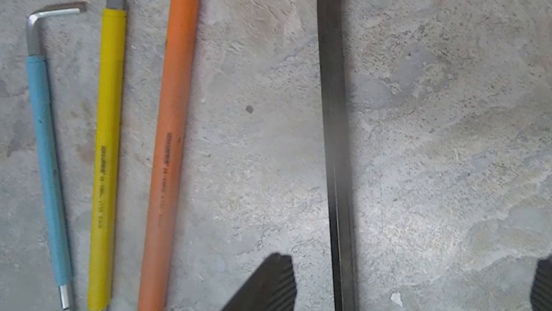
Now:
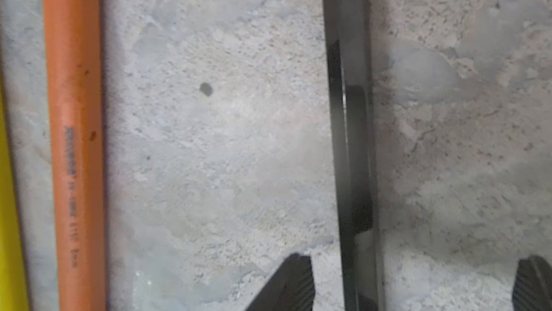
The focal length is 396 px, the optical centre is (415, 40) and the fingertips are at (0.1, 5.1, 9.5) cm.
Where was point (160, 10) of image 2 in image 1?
[225, 65]
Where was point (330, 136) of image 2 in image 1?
[322, 133]
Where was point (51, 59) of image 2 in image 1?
[164, 93]
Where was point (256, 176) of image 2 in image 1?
[277, 161]
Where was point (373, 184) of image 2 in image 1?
[347, 160]
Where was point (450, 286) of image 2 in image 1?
[393, 223]
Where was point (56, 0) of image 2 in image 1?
[171, 61]
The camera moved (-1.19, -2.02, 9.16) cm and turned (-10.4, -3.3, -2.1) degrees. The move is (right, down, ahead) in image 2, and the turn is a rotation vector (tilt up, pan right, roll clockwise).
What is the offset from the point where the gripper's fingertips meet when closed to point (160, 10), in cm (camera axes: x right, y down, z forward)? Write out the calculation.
Same point in image 1: (225, 65)
Lens distortion: small
With the camera's turn undone = (225, 65) rotated by (10.4, 3.3, 2.1) degrees = (252, -13)
Disparity in x = 252 − 160 = 92 px
Pixels from centre = 252 − 415 = -163 px
Depth = (focal length × move right − pixels from centre × move ahead) ÷ disparity = (396 × (-1.19) − (-163) × 9.16) ÷ 92 = (-471.24 − (-1493.08)) ÷ 92 = 1021.84 ÷ 92 = 11.1 cm
Right of the camera = (x − centre x) × depth ÷ focal length = (160 − 415) × 11.1 ÷ 396 = -7.1 cm
Down from the camera = (y − centre y) × depth ÷ focal length = (10 − 40) × 11.1 ÷ 396 = -0.8 cm
Offset = (right, down, depth) − fingertips = (-7.1, -0.8, 11.1) − (0.1, 5.1, 9.5) = (-7.2, -5.9, 1.6) cm
Between the fingers? no
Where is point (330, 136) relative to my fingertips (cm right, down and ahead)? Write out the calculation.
Same point in image 1: (322, 133)
Lens distortion: small
With the camera's turn undone = (322, 133) rotated by (10.4, 3.3, 2.1) degrees = (346, 56)
Disparity in y = 56 − 136 = -80 px
Pixels from centre = 56 − 40 = 16 px
Depth = (focal length × move down − pixels from centre × move ahead) ÷ disparity = (396 × (-2.02) − 16 × 9.16) ÷ (-80) = (-799.92 − 146.56) ÷ (-80) = -946.48 ÷ (-80) = 11.8 cm
Right of the camera ≈ -2.5 cm
Down from the camera ≈ 2.7 cm
Offset = (right, down, depth) − fingertips = (-2.5, 2.7, 11.8) − (0.1, 5.1, 9.5) = (-2.6, -2.4, 2.3) cm
Between the fingers? no
